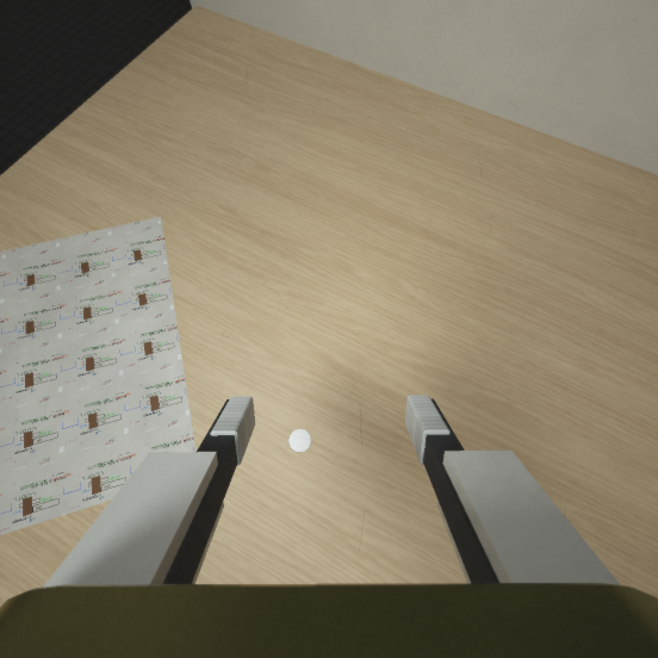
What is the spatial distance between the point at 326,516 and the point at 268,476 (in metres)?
0.062

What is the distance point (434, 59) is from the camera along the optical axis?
1.393 feet

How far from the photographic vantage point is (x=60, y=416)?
0.977 ft

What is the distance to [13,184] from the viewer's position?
0.388m

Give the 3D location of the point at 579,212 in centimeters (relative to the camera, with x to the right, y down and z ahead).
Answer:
(31.9, -14.7, 39.2)

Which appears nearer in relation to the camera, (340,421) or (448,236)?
(340,421)

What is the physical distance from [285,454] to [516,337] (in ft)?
0.890

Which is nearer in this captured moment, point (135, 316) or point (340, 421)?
point (340, 421)

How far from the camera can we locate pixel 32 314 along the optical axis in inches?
13.06

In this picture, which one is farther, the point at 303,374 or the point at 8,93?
the point at 8,93

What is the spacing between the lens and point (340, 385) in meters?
0.313

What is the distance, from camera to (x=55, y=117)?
128.9 centimetres

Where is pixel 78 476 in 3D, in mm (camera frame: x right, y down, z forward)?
(-229, 135, 281)

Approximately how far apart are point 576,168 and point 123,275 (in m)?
0.591

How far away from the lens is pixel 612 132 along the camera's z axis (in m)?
0.401

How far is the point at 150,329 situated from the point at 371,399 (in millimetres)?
243

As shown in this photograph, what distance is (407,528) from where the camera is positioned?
273mm
